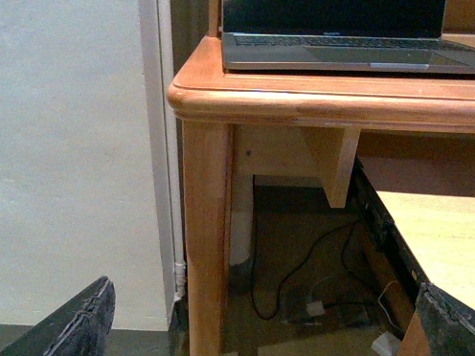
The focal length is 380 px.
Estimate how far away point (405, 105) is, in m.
0.28
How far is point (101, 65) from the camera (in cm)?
57.5
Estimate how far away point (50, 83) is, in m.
0.58
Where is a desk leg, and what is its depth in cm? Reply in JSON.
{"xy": [207, 142], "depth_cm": 31.4}
